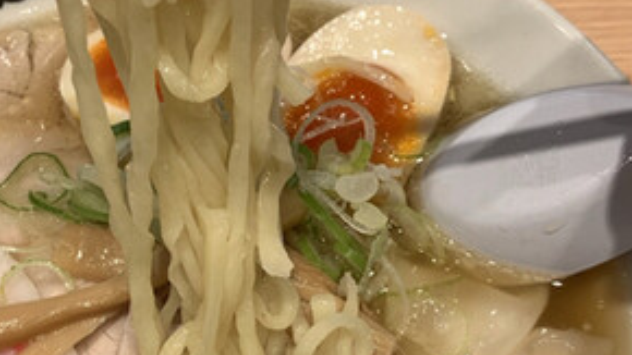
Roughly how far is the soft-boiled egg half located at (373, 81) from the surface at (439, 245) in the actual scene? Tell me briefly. About 39mm apart.
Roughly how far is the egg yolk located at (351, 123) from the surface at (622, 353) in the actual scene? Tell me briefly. About 75mm apart.
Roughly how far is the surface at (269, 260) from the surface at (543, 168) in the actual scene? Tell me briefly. About 67mm apart.
